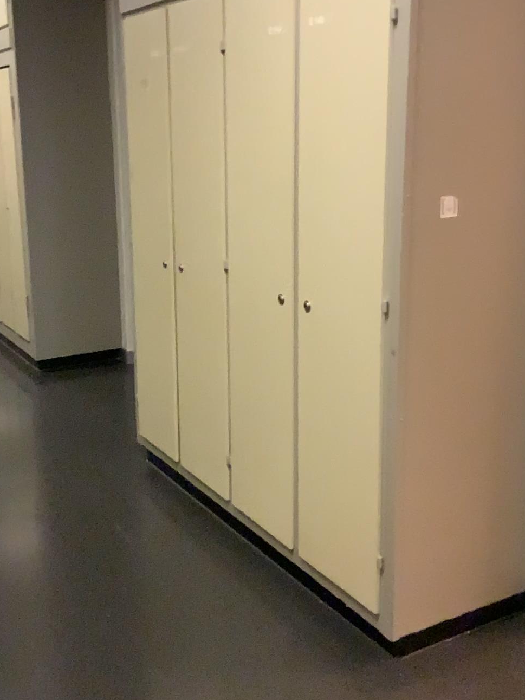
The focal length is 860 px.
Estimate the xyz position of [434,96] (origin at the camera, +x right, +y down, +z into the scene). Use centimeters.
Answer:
(40, -60, 202)

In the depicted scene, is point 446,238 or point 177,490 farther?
point 177,490

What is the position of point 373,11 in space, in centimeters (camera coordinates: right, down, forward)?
(26, -81, 203)

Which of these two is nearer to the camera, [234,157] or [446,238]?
[446,238]

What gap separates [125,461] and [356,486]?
163 cm

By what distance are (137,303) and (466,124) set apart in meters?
1.62

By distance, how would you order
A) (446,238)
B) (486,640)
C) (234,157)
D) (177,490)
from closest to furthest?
(446,238)
(486,640)
(234,157)
(177,490)

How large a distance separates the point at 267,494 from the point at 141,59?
5.23 ft

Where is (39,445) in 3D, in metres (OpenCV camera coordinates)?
(-1.01, 0.43, 3.89)

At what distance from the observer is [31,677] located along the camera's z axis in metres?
2.29

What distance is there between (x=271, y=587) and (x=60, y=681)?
2.44ft

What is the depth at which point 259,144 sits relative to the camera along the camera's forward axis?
8.27 ft

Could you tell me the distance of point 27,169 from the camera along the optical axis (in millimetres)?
4741

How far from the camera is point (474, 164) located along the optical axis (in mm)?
2142

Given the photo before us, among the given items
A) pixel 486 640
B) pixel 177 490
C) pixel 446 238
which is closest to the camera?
pixel 446 238

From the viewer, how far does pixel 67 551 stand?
9.67 feet

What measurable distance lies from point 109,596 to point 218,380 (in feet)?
2.56

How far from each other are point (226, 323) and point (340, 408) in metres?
0.65

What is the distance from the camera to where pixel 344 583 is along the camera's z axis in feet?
8.12

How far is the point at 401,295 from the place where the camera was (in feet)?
6.92

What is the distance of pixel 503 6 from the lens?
6.83ft

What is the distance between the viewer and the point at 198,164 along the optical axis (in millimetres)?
2871
